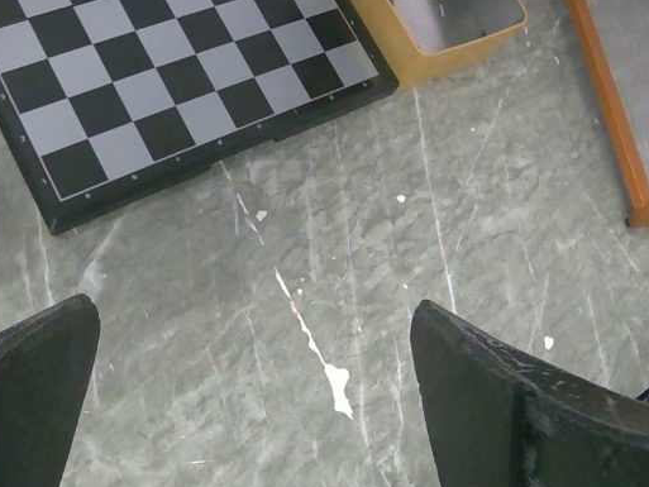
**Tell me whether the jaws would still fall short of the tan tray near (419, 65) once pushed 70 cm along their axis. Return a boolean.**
false

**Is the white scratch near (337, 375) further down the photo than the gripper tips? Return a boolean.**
true

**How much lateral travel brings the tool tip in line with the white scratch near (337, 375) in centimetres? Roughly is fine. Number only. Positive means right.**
5

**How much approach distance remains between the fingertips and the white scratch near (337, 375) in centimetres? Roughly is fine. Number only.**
9

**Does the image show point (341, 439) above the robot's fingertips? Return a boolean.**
false

